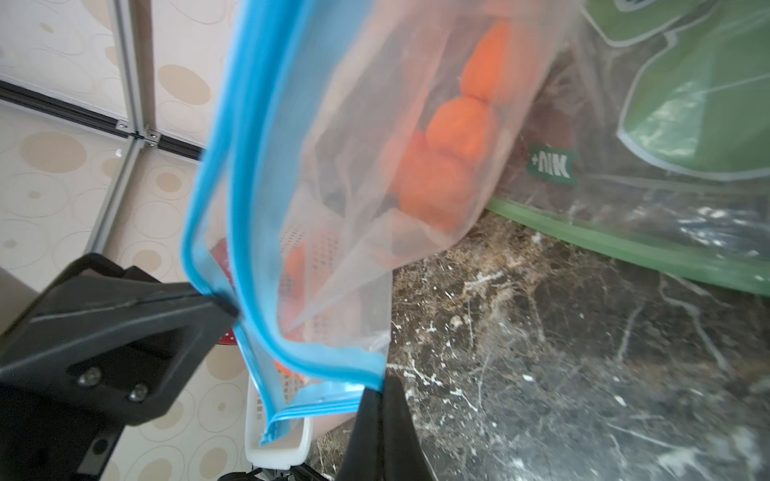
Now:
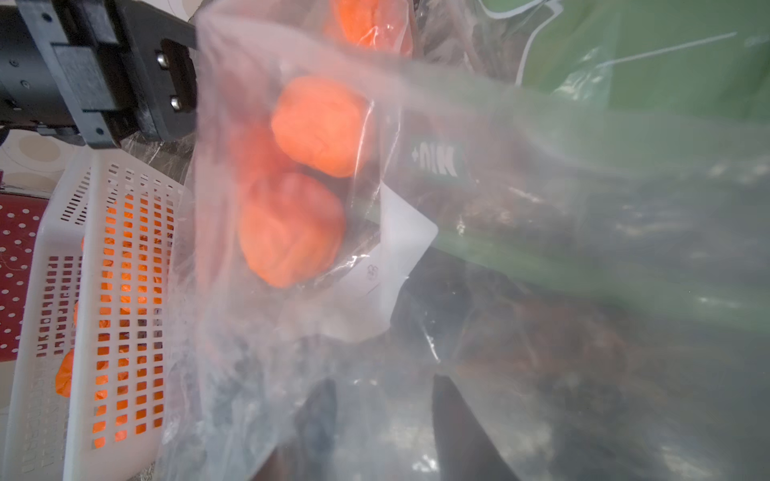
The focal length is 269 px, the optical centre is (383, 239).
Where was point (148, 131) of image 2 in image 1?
moved
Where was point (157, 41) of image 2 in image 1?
moved
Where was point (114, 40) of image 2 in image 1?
moved
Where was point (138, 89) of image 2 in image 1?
moved
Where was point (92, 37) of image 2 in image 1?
moved
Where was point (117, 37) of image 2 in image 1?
moved
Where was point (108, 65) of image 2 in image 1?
moved
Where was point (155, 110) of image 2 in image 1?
moved
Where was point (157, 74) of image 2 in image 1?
moved
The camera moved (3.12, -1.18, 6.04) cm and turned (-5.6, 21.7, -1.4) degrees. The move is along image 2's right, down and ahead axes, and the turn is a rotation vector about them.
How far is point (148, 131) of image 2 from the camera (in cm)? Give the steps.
Same point in image 1: it moved, so can't triangulate
Estimated depth ≈ 17.0 cm
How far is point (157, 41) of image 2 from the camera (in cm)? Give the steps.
Same point in image 1: it moved, so can't triangulate
Estimated depth ≈ 15.3 cm
